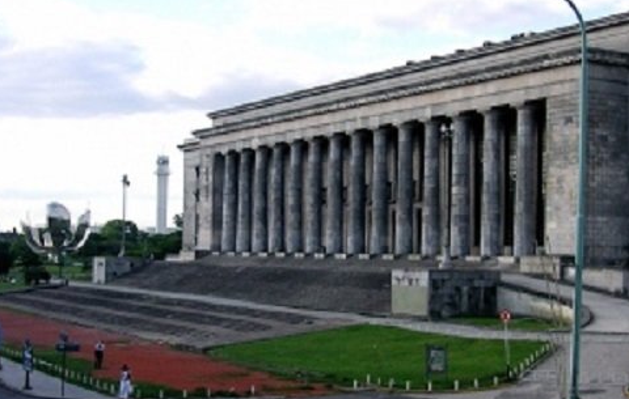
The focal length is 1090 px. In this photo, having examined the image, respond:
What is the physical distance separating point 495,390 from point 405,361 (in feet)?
32.4

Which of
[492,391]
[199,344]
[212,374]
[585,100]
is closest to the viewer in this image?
[585,100]

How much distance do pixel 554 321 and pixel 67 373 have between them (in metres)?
27.9

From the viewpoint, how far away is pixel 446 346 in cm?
5949

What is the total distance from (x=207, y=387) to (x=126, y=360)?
14752 millimetres

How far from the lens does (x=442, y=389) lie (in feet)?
158

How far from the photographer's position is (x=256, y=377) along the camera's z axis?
55.0 metres

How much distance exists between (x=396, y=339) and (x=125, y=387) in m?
21.9

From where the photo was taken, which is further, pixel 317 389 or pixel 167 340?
pixel 167 340

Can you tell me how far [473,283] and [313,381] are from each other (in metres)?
25.7

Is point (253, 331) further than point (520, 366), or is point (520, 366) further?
point (253, 331)

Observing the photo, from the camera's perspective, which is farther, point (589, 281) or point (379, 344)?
point (589, 281)

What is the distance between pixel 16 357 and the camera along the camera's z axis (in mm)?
66800

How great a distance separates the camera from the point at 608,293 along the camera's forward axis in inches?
2910

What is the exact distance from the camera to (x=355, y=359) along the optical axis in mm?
59567

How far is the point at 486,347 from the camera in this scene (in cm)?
5802

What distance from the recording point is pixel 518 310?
241 ft

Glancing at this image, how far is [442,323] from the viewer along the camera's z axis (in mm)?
71011

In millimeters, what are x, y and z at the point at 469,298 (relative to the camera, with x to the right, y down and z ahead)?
(10794, 6923, 75453)

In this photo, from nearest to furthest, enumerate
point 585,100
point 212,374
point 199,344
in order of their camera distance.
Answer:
point 585,100 → point 212,374 → point 199,344

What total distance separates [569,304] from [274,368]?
21031 mm

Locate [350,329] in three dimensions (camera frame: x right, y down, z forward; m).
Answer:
(2.36, 8.50, 71.18)

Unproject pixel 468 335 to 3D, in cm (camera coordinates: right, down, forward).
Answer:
(895, 792, 6300)
